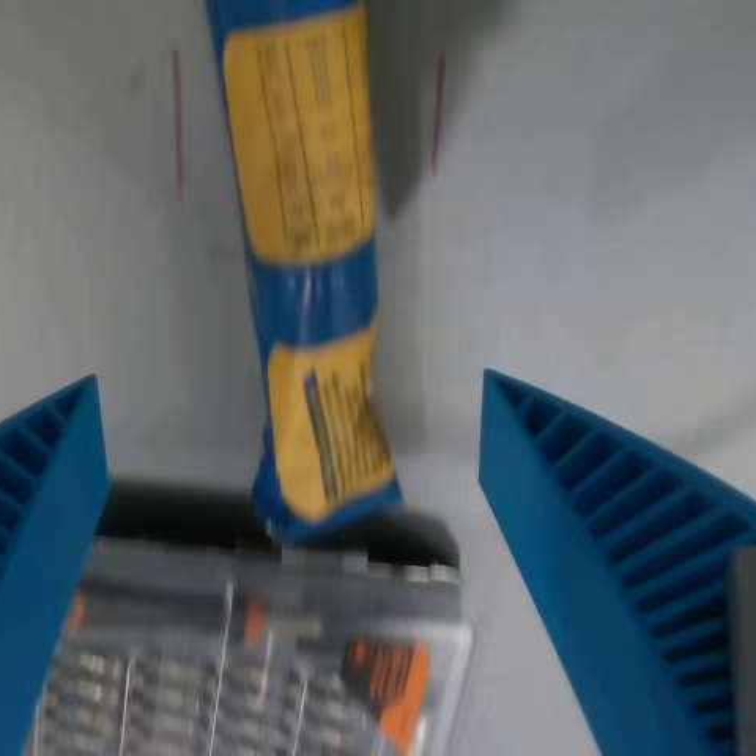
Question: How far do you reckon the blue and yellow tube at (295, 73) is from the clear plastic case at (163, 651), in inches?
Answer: 7 inches.

